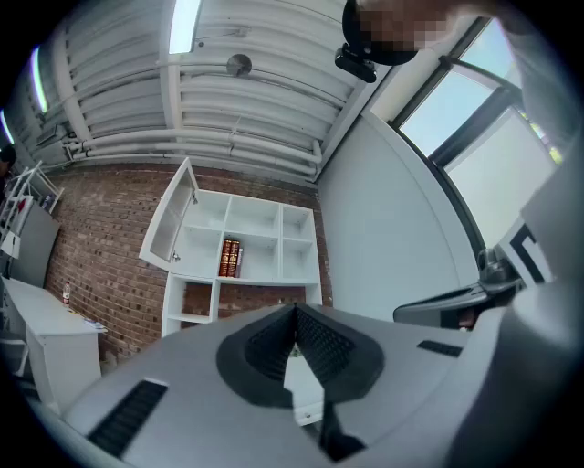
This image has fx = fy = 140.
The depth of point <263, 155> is 136.2 centimeters.
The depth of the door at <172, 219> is 63.4 centimeters.
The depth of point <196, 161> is 133.8 centimeters.
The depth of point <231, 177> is 147.8 centimeters.
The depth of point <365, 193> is 108.4 centimeters.
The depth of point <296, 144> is 159.6 centimeters.
